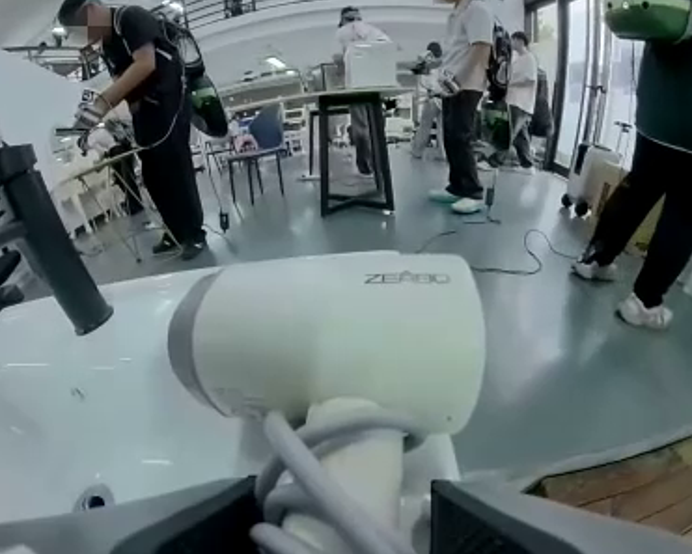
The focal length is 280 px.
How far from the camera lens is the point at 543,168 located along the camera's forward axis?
3.408m

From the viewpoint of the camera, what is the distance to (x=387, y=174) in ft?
5.766

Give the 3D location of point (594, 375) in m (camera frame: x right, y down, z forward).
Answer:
(0.769, 0.263, 0.663)

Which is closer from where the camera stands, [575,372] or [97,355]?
[97,355]

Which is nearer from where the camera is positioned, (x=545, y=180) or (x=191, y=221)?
(x=191, y=221)

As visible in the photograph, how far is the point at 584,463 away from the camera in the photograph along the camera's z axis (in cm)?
49.1

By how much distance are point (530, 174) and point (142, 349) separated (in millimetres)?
3939

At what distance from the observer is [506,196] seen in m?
2.167

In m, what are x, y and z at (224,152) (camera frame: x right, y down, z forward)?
(-2.017, -2.181, 4.587)

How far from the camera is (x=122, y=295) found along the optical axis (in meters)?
0.247

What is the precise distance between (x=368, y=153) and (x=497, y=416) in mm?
2685

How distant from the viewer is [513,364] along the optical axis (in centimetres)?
73.1

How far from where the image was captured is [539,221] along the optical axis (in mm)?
1717

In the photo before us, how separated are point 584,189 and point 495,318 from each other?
169.8 centimetres

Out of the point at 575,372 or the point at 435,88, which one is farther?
the point at 435,88

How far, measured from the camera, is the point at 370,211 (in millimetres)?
1905

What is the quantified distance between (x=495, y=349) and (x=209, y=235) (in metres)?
1.822

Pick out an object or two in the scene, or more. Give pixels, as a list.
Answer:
- grey cord (353, 526)
- hair dryer (336, 340)
